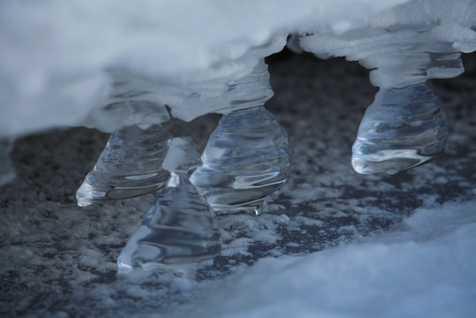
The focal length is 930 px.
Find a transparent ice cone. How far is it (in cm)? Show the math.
Pixel: (174, 221)
Edge pixels: (159, 267), (195, 150)
Apparent span = √((195 − 159)² + (267 − 150)²) = 122 px
Real span ≈ 8.0 cm
Depth = focal length × real span ÷ apparent span = 930 × 8.0 ÷ 122 = 61.0 cm
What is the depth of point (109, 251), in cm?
66.7
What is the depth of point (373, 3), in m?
0.616
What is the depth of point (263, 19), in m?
0.584
